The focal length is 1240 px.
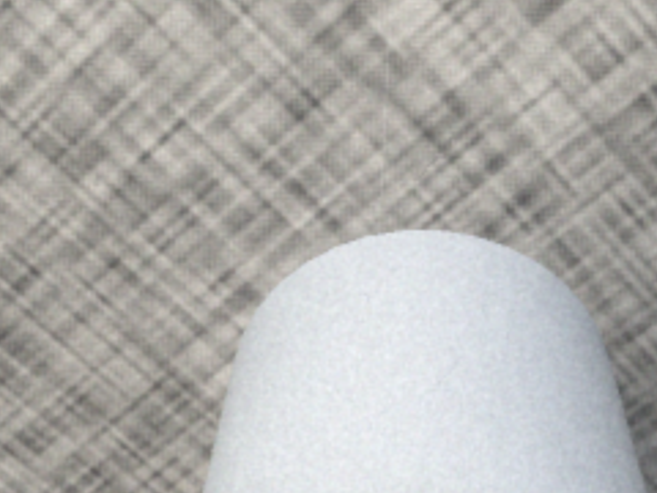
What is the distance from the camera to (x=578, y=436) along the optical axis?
184 millimetres

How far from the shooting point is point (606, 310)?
0.781ft

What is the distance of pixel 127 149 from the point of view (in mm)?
229

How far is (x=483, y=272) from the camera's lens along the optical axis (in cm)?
22.0

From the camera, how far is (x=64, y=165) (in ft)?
0.76

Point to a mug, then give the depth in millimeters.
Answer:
(439, 475), 165 millimeters

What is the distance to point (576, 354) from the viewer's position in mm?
210
